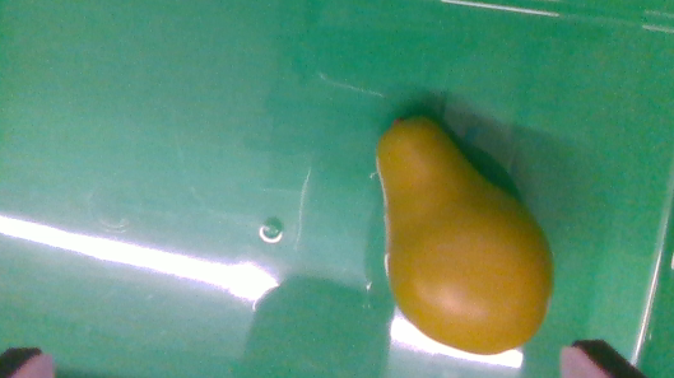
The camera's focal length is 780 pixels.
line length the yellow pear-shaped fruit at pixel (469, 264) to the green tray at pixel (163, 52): 0.162 meters.
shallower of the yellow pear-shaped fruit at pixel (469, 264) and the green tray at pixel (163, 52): The yellow pear-shaped fruit.
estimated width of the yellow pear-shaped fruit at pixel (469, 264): 0.081 meters.
